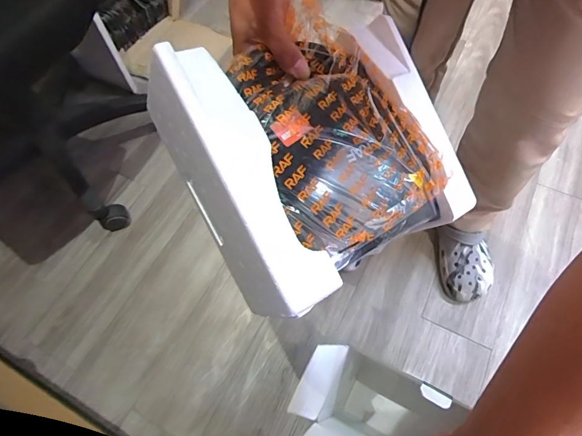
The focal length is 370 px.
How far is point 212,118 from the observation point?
11.79 inches

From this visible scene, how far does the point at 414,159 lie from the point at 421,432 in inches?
21.63

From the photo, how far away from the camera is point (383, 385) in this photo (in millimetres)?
743

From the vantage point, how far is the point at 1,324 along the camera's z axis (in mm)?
797

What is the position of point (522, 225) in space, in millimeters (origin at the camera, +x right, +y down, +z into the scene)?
(565, 18, 908)

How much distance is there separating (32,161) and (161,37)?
0.633 metres

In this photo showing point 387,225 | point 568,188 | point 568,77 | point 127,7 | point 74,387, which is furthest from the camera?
point 127,7

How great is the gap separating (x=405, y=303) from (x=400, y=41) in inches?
22.80

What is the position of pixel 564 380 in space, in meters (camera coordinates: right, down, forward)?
(0.188, 0.112, 0.257)

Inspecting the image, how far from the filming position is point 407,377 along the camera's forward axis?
74.3 centimetres

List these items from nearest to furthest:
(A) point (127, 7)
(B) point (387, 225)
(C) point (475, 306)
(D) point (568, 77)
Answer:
(B) point (387, 225) < (D) point (568, 77) < (C) point (475, 306) < (A) point (127, 7)

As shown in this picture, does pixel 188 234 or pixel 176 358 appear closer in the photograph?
pixel 176 358

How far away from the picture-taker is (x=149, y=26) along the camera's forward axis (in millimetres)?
1265

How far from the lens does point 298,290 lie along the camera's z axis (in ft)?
0.970

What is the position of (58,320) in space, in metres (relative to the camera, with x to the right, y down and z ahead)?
(-0.496, 0.219, 0.797)

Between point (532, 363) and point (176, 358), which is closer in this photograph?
point (532, 363)

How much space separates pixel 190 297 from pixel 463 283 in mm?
597

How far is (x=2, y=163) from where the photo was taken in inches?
34.72

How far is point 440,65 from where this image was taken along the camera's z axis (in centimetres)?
60.9

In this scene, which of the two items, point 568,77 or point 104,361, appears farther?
point 104,361

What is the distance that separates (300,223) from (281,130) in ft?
0.282

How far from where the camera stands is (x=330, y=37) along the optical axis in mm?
382

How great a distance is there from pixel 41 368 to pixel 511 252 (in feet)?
3.462
